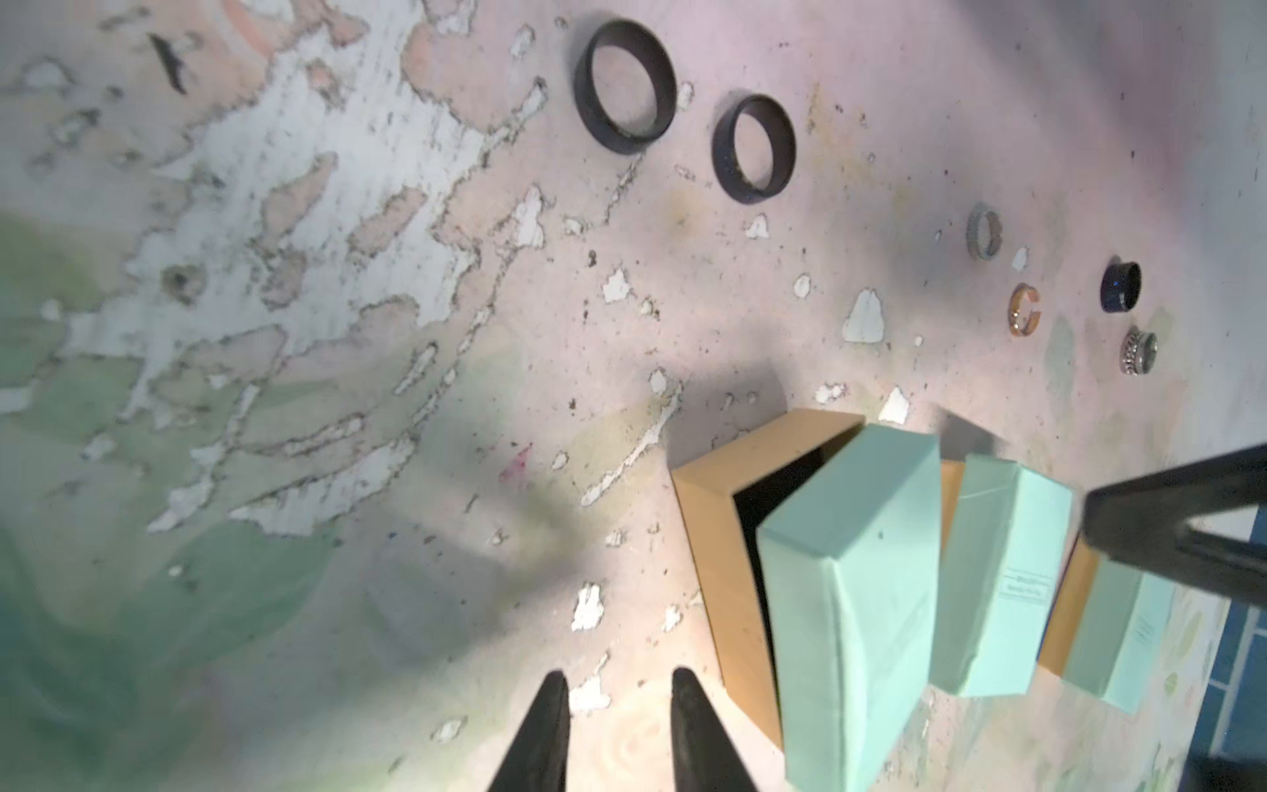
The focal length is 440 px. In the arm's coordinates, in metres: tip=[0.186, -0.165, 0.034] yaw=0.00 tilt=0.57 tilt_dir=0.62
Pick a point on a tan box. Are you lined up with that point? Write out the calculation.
Tan box: at (714, 507)
Where the gripper would land: (579, 621)
Error right in the image ≈ 0.029 m
Error up in the image ≈ 0.029 m
Image right, in the arm's axes = (cos(yaw), sin(yaw)) = (cos(0.00), sin(0.00)) = (1.000, 0.000)
Image up, in the arm's axes = (-sin(yaw), cos(yaw)) = (0.000, 1.000)
Move = error right * image right + error up * image up = 0.029 * (1.000, 0.000) + 0.029 * (0.000, 1.000) = (0.029, 0.029) m
New position = tip + move = (0.186, -0.165) + (0.029, 0.029) = (0.215, -0.136) m
Distance to move = sqrt(0.029^2 + 0.029^2) = 0.041 m
Lined up (within 0.02 m)? 0.041 >= 0.02, so no
